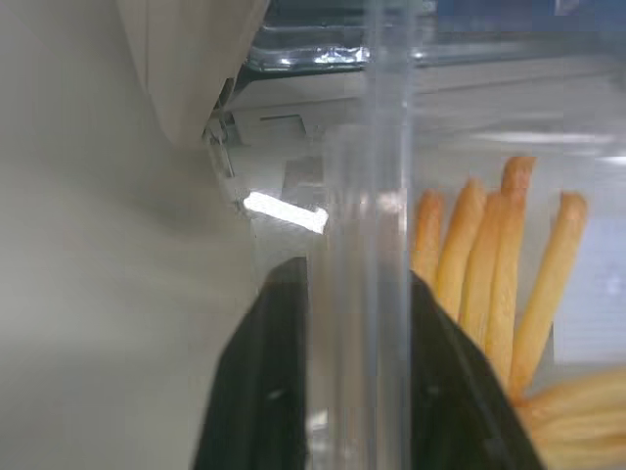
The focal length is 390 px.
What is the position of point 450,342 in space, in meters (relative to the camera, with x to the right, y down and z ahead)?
(0.025, 0.020, 0.071)

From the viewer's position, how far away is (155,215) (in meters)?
0.138

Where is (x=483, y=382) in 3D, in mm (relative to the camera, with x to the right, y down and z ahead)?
(29, 25, 65)

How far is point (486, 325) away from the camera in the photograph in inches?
4.65

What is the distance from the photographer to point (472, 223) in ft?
0.401

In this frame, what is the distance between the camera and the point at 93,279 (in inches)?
5.20

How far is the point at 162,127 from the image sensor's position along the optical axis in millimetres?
137

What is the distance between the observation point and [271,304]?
0.249ft

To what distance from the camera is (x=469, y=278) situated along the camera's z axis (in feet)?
0.392

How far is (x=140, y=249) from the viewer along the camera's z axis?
0.137 m

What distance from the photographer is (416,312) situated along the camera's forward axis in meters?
0.079

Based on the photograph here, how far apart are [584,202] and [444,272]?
2.45 inches

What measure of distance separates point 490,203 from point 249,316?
0.090 meters

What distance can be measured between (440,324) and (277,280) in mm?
34

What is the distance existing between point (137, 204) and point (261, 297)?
82 mm

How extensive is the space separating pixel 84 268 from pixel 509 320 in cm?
14.2

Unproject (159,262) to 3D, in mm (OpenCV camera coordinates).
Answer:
(-55, 10, 138)
